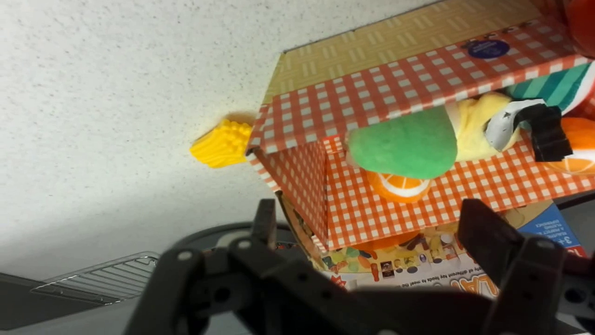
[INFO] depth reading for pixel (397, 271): 0.390 metres
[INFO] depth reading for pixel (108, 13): 0.206 metres
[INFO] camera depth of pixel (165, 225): 0.448 metres
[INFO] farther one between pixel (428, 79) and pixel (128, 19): Pixel (128, 19)
